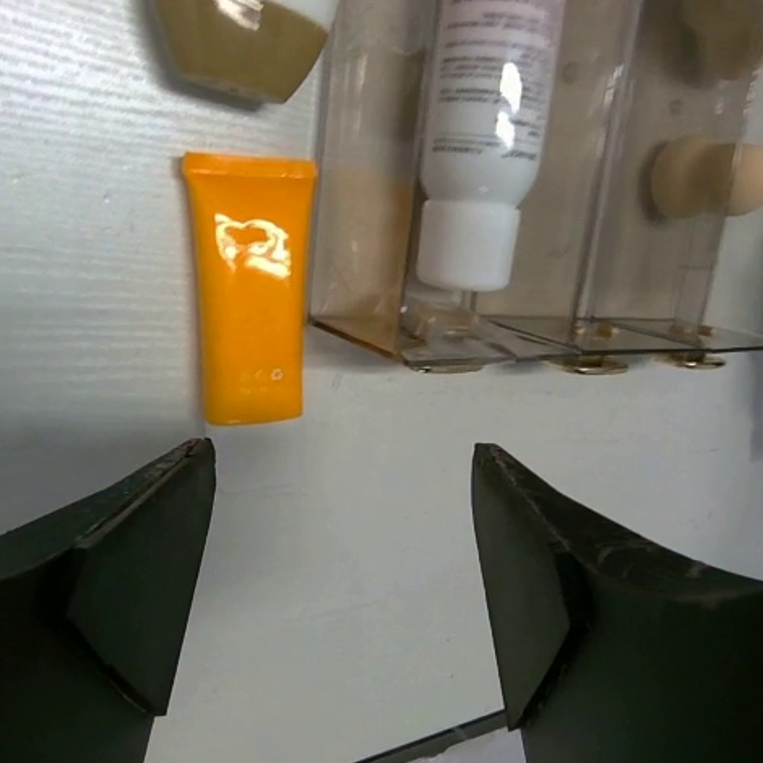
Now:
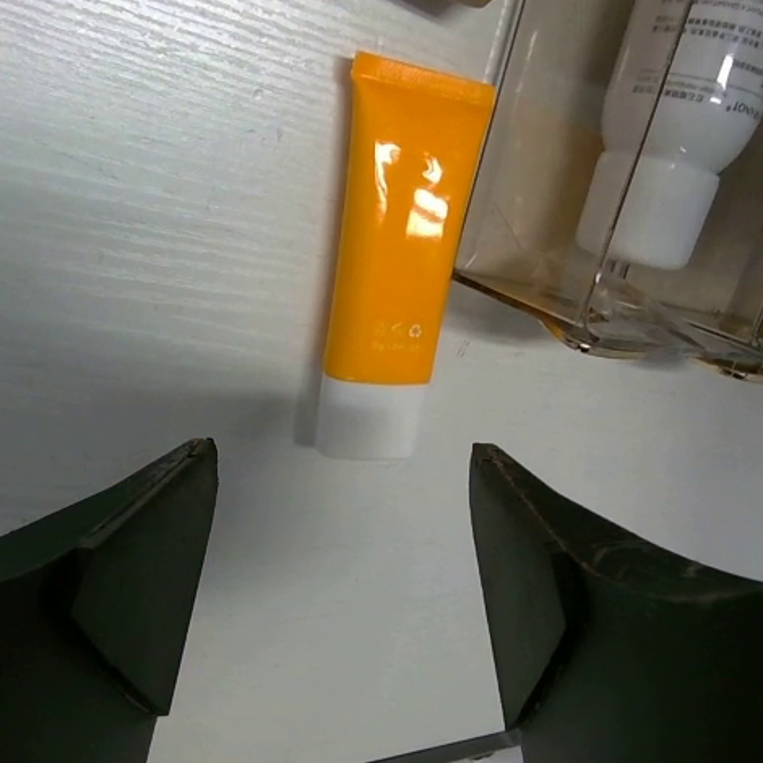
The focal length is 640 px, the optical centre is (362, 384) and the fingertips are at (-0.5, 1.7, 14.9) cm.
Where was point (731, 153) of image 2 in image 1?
[522, 190]
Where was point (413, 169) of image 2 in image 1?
[252, 240]
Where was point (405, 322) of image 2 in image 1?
[266, 368]
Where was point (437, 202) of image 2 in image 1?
[279, 263]
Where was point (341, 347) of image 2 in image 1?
[215, 396]
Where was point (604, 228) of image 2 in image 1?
[435, 262]
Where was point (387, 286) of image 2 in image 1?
[245, 340]
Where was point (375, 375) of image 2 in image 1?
[251, 416]
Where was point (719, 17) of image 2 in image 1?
[481, 85]
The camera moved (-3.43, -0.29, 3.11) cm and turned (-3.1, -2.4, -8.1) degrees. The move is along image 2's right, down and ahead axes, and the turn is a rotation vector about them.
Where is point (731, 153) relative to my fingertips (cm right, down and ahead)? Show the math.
Match in image 1: (522, 190)
Lens distortion: small
With the camera's turn undone = (522, 190) rotated by (3.1, 2.4, 8.1) degrees = (583, 176)
Parallax in x = 583 - 731 = -148 px
Pixels from centre = 583 - 362 = 221 px
Depth = (focal length × move right - pixels from centre × move ahead) / parallax = (640 × (-3.43) - 221 × 3.11) / (-148) = (-2195.2 - 687.31) / (-148) = -2882.51 / (-148) = 19.5 cm
Right of the camera ≈ 11.4 cm
Down from the camera ≈ -7.1 cm
From the fingertips = (right, down, depth) - fingertips = (11.4, -7.1, 19.5) - (-0.5, 1.7, 14.9) = (11.9, -8.8, 4.6) cm
Would closing now pinch that exact spot? no
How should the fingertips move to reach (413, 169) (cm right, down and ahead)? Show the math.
Match in image 1: (252, 240)
Lens distortion: small
With the camera's turn undone = (252, 240) rotated by (3.1, 2.4, 8.1) degrees = (302, 192)
Parallax in x = 302 - 413 = -111 px
Pixels from centre = 302 - 362 = -60 px
Depth = (focal length × move right - pixels from centre × move ahead) / parallax = (640 × (-3.43) - (-60) × 3.11) / (-111) = (-2195.2 - (-186.6)) / (-111) = -2008.6 / (-111) = 18.1 cm
Right of the camera = (x - centre x) × depth / focal length = (413 - 362) × 18.1 / 640 = 1.4 cm
Down from the camera = (y - centre y) × depth / focal length = (169 - 384) × 18.1 / 640 = -6.1 cm
From the fingertips = (right, down, depth) - fingertips = (1.4, -6.1, 18.1) - (-0.5, 1.7, 14.9) = (1.9, -7.8, 3.2) cm
Would closing now pinch that exact spot? no
